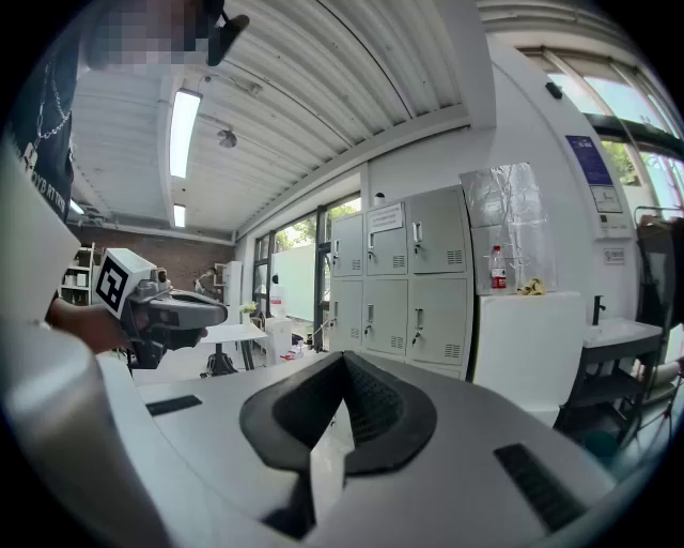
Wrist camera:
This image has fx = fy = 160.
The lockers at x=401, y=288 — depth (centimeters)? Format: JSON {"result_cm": 85.4}
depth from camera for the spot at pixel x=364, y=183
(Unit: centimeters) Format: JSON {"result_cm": 161.5}
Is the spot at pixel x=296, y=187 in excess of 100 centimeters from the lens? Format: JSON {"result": true}
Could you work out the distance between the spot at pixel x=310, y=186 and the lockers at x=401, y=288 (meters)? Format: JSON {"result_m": 2.012}
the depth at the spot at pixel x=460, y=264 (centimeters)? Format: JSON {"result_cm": 66.9}
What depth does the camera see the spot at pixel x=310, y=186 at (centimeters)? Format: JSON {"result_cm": 214.3}
